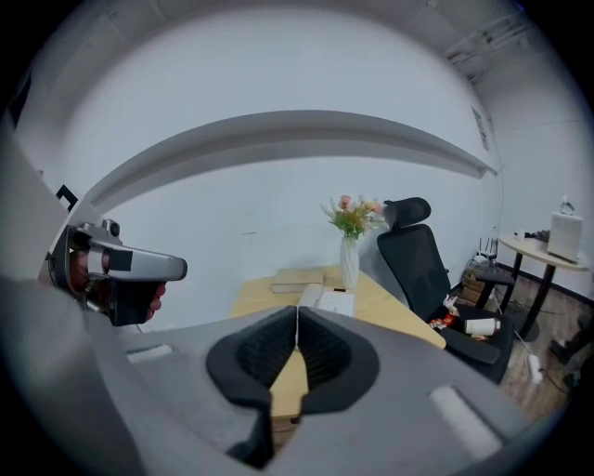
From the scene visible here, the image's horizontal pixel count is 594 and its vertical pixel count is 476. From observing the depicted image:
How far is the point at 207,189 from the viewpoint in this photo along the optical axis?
621 millimetres

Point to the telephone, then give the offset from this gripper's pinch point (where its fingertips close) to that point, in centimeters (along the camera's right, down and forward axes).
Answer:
(329, 300), offset (10.6, 14.1, 30.0)

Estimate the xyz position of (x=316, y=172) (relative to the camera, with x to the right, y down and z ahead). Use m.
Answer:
(0.098, -0.342, 0.686)

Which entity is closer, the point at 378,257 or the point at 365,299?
the point at 365,299

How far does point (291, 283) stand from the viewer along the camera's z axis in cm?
57.0

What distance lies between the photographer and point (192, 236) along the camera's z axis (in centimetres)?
65.4

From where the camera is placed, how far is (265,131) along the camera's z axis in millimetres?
602

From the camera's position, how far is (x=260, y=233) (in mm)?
708

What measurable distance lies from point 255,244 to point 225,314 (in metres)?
0.51

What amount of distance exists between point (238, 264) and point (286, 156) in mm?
620

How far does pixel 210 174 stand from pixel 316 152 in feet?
1.84

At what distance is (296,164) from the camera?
663 mm

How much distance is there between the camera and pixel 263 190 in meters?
0.67

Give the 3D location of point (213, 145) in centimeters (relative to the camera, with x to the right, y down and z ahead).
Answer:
(-43.2, -47.5, 57.8)

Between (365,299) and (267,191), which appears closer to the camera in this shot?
(365,299)

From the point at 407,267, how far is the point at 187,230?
1192mm

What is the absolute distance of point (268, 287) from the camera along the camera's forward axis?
64.7 cm

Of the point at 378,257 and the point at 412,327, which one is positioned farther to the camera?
the point at 378,257
